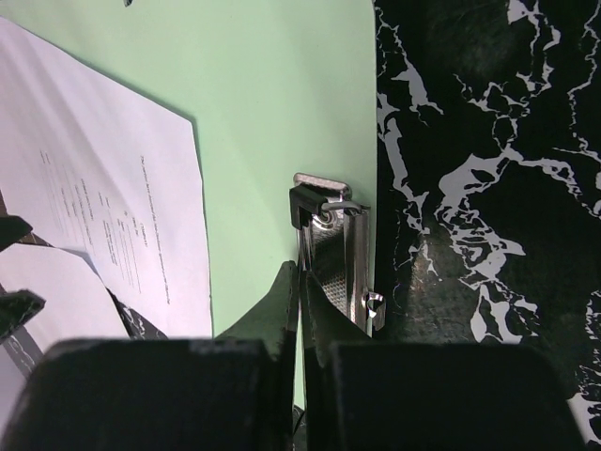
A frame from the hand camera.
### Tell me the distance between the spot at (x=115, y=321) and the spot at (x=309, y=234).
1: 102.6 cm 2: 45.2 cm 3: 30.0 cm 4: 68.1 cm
3

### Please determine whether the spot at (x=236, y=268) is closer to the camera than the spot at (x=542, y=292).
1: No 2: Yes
1

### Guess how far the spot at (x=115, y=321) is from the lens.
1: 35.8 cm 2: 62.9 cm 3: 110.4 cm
1

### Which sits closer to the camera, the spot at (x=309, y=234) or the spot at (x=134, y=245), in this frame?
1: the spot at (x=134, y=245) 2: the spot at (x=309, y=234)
2

